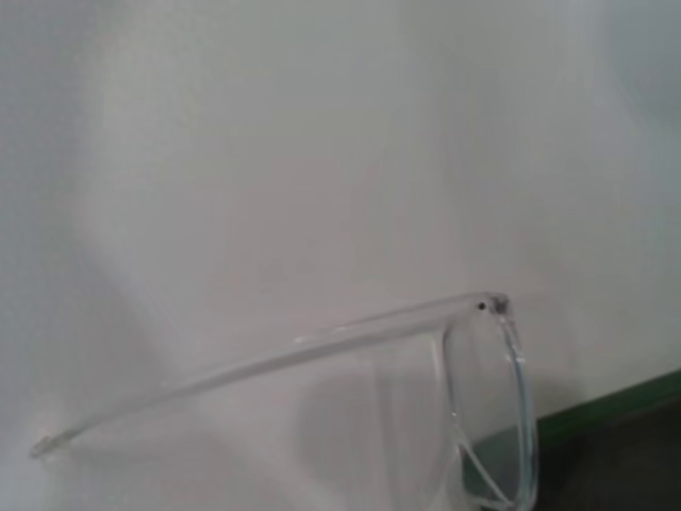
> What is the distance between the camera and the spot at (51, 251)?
Roughly 0.209 m.
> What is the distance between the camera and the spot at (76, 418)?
Roughly 0.211 m.
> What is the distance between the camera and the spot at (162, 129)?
Roughly 0.215 m.
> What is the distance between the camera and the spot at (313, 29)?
Roughly 0.224 m.
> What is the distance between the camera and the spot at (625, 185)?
Roughly 0.252 m.
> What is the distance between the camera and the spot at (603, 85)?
Roughly 0.248 m.
